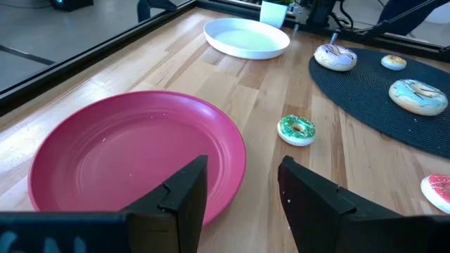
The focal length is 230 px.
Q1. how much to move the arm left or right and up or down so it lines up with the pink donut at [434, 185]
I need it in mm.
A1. Move the gripper 219 millimeters to the right and 88 millimeters down.

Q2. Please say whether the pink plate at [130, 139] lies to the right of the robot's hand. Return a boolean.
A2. False

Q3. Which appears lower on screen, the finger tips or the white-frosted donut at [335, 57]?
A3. In the image, the finger tips appear lower than the white-frosted donut at [335, 57].

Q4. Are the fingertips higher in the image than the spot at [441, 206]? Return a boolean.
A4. True.

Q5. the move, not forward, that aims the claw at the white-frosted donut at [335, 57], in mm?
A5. Roughly 205 millimeters to the right and 35 millimeters up.

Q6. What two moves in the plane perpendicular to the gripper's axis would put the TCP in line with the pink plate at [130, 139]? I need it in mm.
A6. Aligning the claw with the pink plate at [130, 139] in the tool frame takes 122 millimeters to the left and 46 millimeters down.

